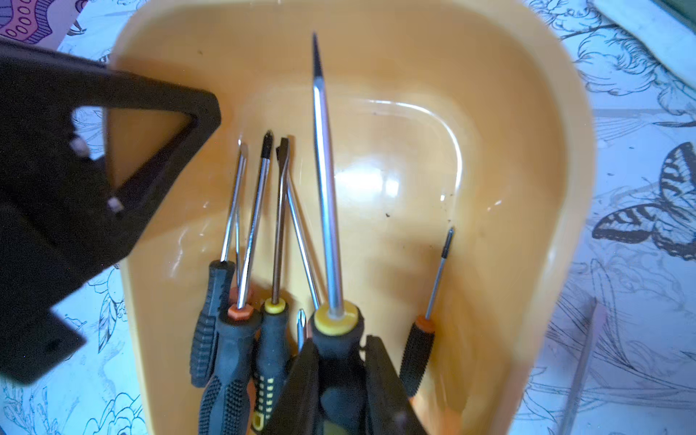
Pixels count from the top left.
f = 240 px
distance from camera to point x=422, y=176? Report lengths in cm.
12.7 centimetres
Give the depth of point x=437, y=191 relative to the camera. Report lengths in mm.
127 millimetres
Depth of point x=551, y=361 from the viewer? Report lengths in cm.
16.2 centimetres
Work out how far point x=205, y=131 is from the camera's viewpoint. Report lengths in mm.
117 millimetres
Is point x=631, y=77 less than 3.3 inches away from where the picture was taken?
no
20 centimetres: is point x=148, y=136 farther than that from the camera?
no
